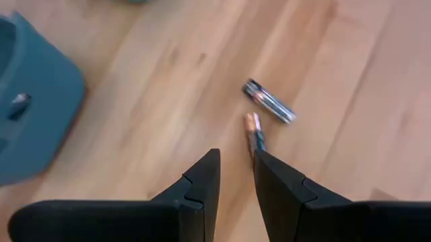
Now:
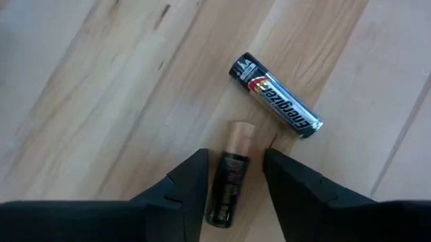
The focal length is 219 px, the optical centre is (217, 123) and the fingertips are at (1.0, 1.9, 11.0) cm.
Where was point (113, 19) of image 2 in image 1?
[173, 63]
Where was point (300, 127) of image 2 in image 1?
[284, 119]
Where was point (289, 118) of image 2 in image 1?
[277, 114]
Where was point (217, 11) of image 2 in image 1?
[233, 58]
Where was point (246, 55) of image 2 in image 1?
[251, 80]
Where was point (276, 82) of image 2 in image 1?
[268, 95]
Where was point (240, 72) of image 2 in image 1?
[248, 90]
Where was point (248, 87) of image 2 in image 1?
[253, 98]
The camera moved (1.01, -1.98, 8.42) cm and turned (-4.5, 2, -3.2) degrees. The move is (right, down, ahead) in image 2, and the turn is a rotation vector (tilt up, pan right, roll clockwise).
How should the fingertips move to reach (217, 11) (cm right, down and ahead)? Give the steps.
In image 1: (233, 58)
Lens distortion: small
Without the rotation = (233, 58) rotated by (4.5, -2, 3.2) degrees = (230, 40)
Shift in y = 40 - 11 = 29 px
Pixels from centre = 40 - 123 = -83 px
Depth = (focal length * move down - pixels from centre * move ahead) / shift = (219 * (-1.98) - (-83) * 8.42) / 29 = (-433.62 - (-698.86)) / 29 = 265.24 / 29 = 9.1 cm
Right of the camera = (x - centre x) * depth / focal length = (217 - 217) * 9.1 / 219 = 0.0 cm
Down from the camera = (y - centre y) * depth / focal length = (11 - 123) * 9.1 / 219 = -4.7 cm
From the fingertips = (right, down, depth) - fingertips = (0.0, -4.7, 9.1) - (1.0, 1.9, 11.0) = (-1.0, -6.6, -1.9) cm
Between the fingers? no
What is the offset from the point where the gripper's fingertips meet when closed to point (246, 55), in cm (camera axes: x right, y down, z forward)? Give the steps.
In image 1: (251, 80)
Lens distortion: small
Without the rotation = (251, 80) rotated by (4.5, -2, 3.2) degrees = (247, 64)
Shift in y = 64 - 55 = 9 px, too small to triangulate
Depth: about 9.1 cm
Right of the camera = (x - centre x) * depth / focal length = (246 - 217) * 9.1 / 219 = 1.2 cm
Down from the camera = (y - centre y) * depth / focal length = (55 - 123) * 9.1 / 219 = -2.8 cm
From the fingertips = (right, down, depth) - fingertips = (1.2, -2.8, 9.1) - (1.0, 1.9, 11.0) = (0.2, -4.7, -1.9) cm
Between the fingers? no
